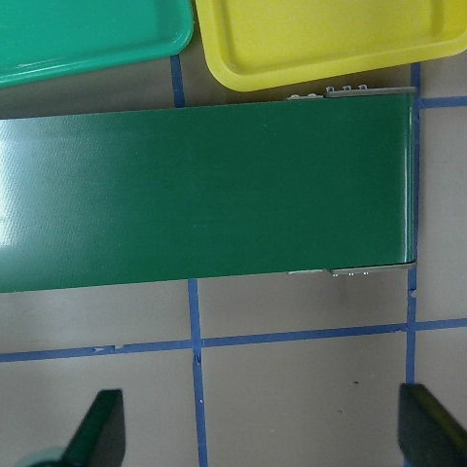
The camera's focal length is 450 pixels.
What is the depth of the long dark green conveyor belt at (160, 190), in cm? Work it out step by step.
Actual size ≈ 14.7 cm
Edges: (155, 110), (167, 279)
Size in the image = √((167 - 155)² + (279 - 110)²) = 169 px
Depth = focal length · actual size / size in the image = 450 · 14.7 / 169 = 39.1 cm
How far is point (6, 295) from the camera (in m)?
0.474
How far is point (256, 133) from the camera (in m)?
0.387
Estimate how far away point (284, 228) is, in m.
0.402
